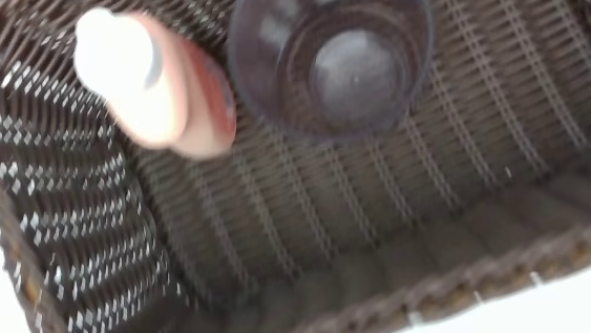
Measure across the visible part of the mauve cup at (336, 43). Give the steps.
True size ≈ 10.0 cm
Edges: (228, 43), (431, 43)
Apparent size = 431 - 228 = 203 px
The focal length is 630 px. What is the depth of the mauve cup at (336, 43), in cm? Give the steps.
Distance from the camera = focal length × true size / apparent size = 630 × 10.0 / 203 = 31.0 cm
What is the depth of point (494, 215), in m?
0.263
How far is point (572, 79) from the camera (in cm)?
29.2
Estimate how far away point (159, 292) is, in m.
0.314
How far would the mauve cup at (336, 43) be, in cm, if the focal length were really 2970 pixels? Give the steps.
Distance from the camera = focal length × true size / apparent size = 2970 × 10.0 / 203 = 146.3 cm
